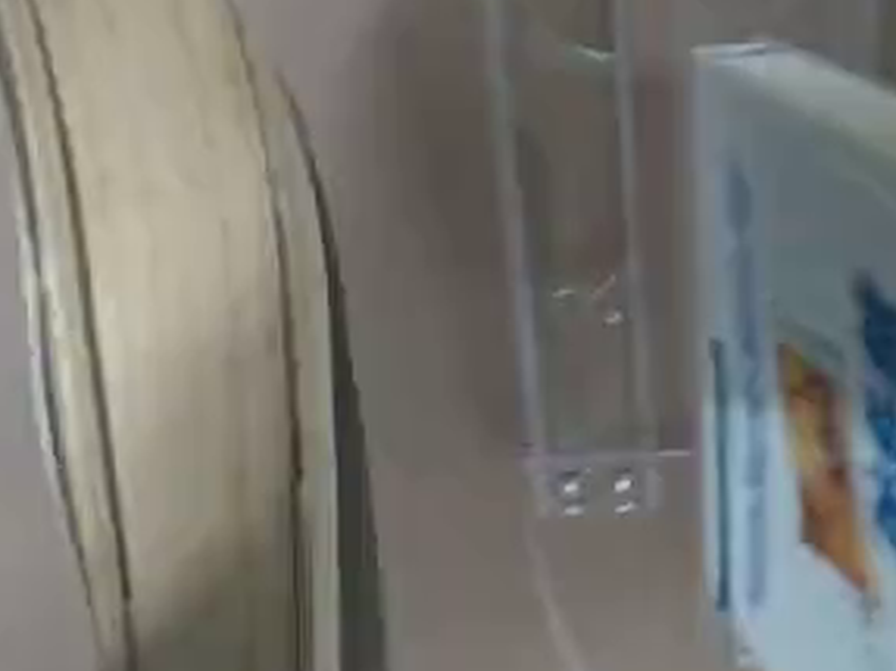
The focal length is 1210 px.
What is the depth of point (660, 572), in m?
0.481
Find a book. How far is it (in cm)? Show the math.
Location: (182, 360)
Edge pixels: (33, 382), (329, 320)
Size in the image = √((329 − 33)² + (382 − 320)²) = 302 px
Actual size ≈ 2.5 cm
Depth = focal length × actual size ÷ size in the image = 1210 × 2.5 ÷ 302 = 10.0 cm
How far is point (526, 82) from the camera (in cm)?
39.6
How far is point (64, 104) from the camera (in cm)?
9.0
